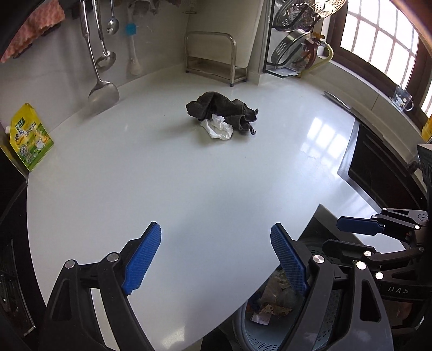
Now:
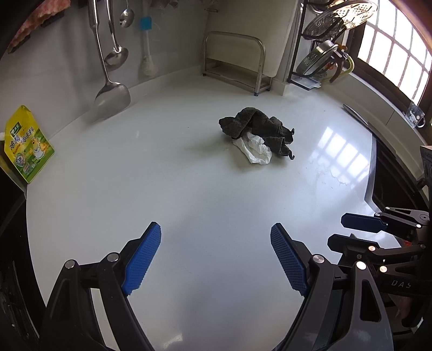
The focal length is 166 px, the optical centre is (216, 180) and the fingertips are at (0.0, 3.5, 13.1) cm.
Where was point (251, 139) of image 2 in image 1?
[214, 119]
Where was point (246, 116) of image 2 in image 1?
[206, 98]
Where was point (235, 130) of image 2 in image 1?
[197, 111]
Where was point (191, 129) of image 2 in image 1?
[167, 116]
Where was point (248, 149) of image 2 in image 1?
[211, 127]
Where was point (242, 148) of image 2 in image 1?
[206, 127]
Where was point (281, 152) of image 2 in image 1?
[241, 128]
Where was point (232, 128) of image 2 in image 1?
[194, 110]
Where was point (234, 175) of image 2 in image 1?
[199, 149]
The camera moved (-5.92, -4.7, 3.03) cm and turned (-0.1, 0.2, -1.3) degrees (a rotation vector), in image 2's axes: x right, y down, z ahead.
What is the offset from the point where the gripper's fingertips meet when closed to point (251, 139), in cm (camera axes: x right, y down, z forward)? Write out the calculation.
Match in image 1: (214, 119)
Lens distortion: small
Corrected for the turn = (214, 119) rotated by (0.1, -0.2, 1.3) degrees = (215, 119)
Parallax in x = 215 - 251 = -36 px
Pixels from centre = 215 - 216 = -1 px
Depth = (focal length × move right - pixels from centre × move ahead) / parallax = (166 × (-5.92) - (-1) × 3.03) / (-36) = (-982.72 - (-3.03)) / (-36) = -979.69 / (-36) = 27.2 cm
Right of the camera ≈ 6.1 cm
Down from the camera ≈ -7.0 cm
From the fingertips = (right, down, depth) - fingertips = (6.1, -7.0, 27.2) - (0.0, 3.5, 13.1) = (6.1, -10.5, 14.1) cm
Between the fingers? no
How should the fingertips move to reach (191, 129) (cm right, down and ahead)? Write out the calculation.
Match in image 1: (167, 116)
Lens distortion: too large to triangulate
Estimated depth ≈ 31.1 cm
Right of the camera ≈ -4.9 cm
Down from the camera ≈ -10.0 cm
From the fingertips = (right, down, depth) - fingertips = (-4.9, -10.0, 31.1) - (0.0, 3.5, 13.1) = (-4.9, -13.5, 18.0) cm
Between the fingers? no
